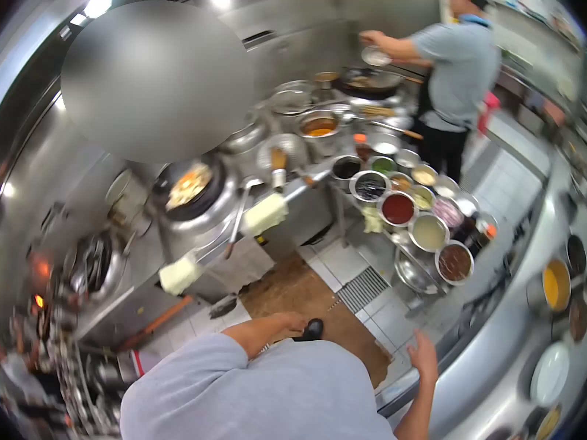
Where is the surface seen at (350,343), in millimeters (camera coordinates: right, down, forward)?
(381, 817, 1302)

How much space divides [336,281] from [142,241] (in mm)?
1379

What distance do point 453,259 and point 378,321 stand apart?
3.031 feet

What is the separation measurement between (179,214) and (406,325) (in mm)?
1583

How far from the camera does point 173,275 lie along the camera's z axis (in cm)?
97.1

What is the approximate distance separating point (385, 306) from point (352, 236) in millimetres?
565

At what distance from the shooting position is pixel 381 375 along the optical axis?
1.150 meters

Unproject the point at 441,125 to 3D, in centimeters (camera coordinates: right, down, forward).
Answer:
(79.2, -50.5, 93.2)

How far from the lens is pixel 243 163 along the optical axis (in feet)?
4.267

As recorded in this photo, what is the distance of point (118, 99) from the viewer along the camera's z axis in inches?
47.98

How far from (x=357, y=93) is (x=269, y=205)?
1107 millimetres

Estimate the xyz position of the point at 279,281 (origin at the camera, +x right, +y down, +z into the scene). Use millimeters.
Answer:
(-113, 484, 1734)

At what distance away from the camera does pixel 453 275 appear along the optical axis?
0.621 meters

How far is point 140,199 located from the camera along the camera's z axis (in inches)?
52.91

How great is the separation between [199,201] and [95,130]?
4.100ft

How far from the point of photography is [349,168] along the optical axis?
43.53 inches

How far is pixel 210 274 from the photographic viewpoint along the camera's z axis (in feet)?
3.412

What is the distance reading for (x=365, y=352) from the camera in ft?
4.079
